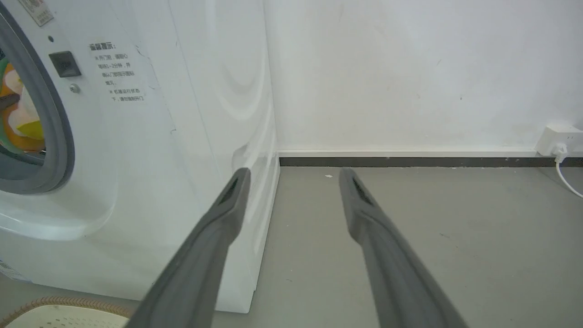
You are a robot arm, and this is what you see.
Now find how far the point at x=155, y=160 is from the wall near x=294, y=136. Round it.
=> Around 58 cm
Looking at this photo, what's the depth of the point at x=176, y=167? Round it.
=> Around 23 cm
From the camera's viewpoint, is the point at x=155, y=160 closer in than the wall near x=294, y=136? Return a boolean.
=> True
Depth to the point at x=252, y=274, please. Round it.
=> Around 44 cm
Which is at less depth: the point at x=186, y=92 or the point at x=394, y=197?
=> The point at x=186, y=92
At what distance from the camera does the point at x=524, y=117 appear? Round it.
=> Around 67 cm
